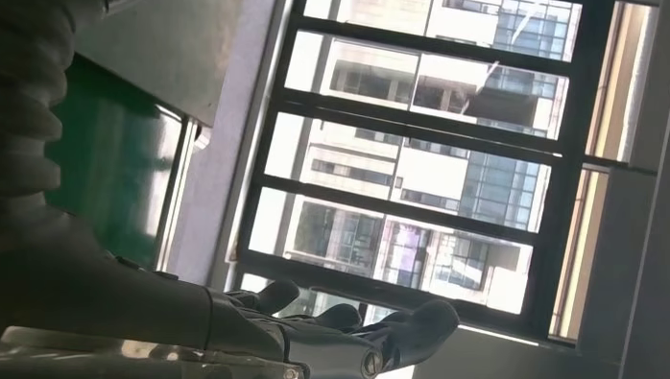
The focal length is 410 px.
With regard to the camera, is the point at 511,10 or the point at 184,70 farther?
the point at 511,10

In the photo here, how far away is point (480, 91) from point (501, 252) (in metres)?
1.069

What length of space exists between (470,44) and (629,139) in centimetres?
114.8

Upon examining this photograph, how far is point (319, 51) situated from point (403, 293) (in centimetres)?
177.6

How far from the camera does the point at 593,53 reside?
2.620 meters

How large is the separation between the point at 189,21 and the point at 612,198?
255.9 cm

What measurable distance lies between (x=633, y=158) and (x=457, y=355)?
157.8 centimetres

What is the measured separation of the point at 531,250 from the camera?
8.336ft

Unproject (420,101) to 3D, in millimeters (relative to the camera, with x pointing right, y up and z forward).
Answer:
(584, 597, 2821)

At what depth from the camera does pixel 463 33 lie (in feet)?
9.215

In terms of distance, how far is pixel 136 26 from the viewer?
552 millimetres

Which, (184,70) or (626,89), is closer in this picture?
(184,70)

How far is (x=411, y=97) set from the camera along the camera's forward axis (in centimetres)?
283.5

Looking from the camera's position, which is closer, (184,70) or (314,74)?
(184,70)

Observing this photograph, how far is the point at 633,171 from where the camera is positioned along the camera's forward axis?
7.822 feet

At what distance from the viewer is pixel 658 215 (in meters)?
2.103

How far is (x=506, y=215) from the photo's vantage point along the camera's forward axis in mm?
2610

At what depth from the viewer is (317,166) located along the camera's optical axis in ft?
9.478

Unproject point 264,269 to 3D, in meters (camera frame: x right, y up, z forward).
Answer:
(-0.482, -0.548, 2.824)

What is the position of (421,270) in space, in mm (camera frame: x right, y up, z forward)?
(568, -527, 2666)

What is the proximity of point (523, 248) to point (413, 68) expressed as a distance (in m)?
1.393
